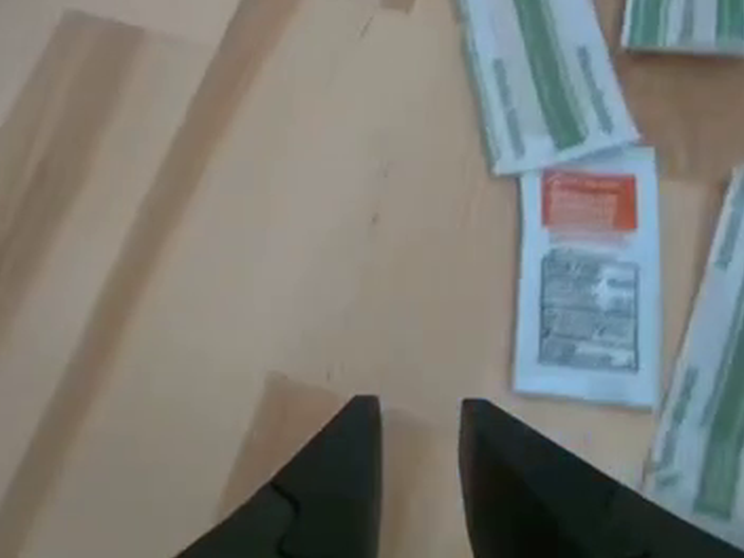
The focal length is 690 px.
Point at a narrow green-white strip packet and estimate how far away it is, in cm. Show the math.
Location: (540, 68)
Endpoints: (465, 52), (597, 25)
Span in the image = √((597 − 465)² + (52 − 25)²) = 135 px
Physical span ≈ 3.5 cm
Distance from the camera = focal length × physical span ÷ span in the image = 690 × 3.5 ÷ 135 = 17.9 cm
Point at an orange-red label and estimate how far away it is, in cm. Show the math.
Location: (588, 199)
Endpoints: (544, 201), (635, 201)
Span in the image = 635 − 544 = 91 px
Physical span ≈ 2.1 cm
Distance from the camera = focal length × physical span ÷ span in the image = 690 × 2.1 ÷ 91 = 15.9 cm
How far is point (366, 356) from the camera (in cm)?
15.2
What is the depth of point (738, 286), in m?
0.15
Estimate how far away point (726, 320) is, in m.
0.15
